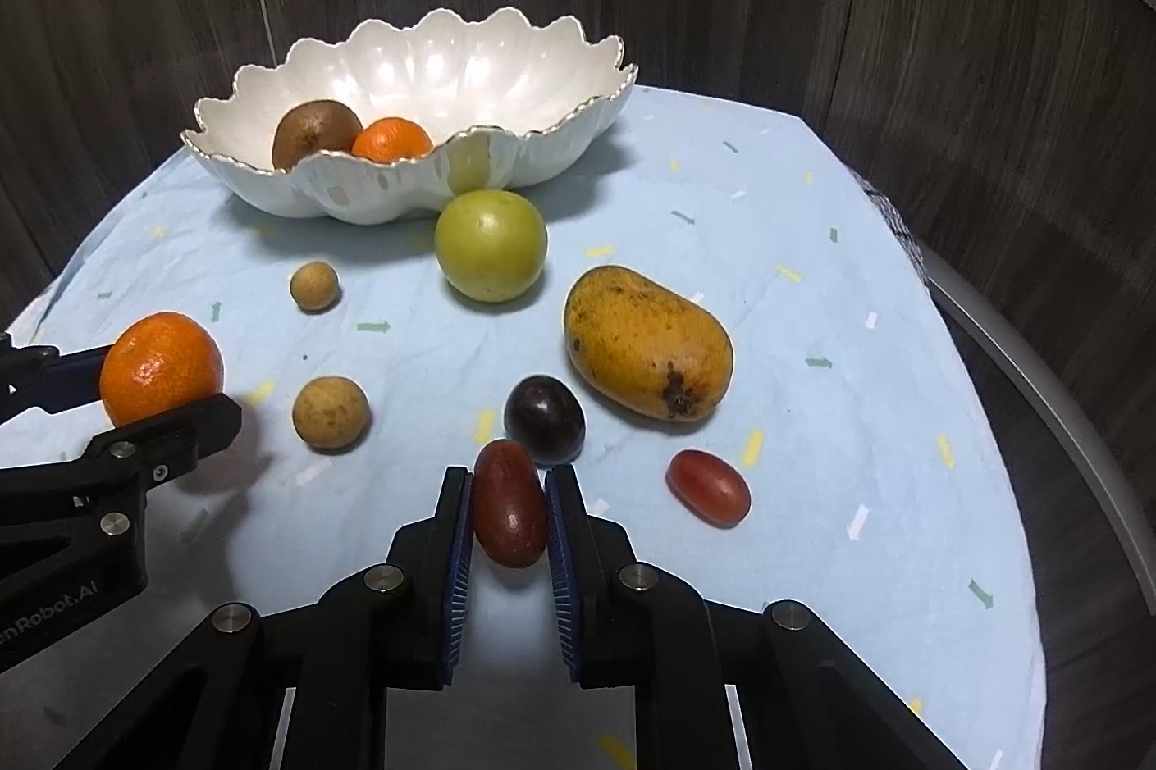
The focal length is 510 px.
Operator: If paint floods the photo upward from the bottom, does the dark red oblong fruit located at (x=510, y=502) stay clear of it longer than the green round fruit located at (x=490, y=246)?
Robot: no
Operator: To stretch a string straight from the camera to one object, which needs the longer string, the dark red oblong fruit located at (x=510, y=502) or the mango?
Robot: the mango
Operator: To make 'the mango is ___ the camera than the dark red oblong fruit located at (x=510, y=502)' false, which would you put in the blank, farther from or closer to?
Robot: closer to
